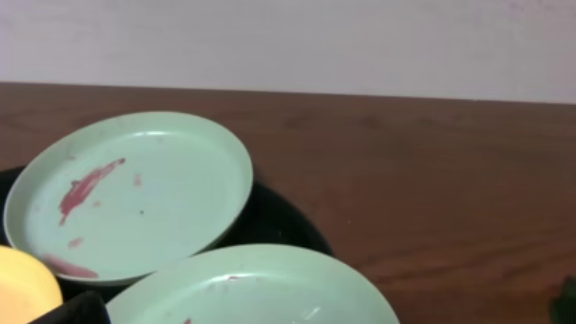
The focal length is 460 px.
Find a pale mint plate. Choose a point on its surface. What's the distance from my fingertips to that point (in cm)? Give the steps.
Where the fingertips would meet: at (317, 322), depth: about 9.5 cm
Pale mint plate: at (129, 197), depth: about 36.3 cm
Forward = object depth - fingertip depth = 36.3 - 9.5 = 26.8 cm
Right of the fingertips: about -15.2 cm
Down from the fingertips: about -0.1 cm
Distance = sqrt(forward^2 + right^2 + down^2) = sqrt(26.8^2 + (-15.2)^2 + (-0.1)^2) = 30.8 cm
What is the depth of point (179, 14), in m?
0.530
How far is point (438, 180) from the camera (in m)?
0.428
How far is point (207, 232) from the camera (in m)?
0.333
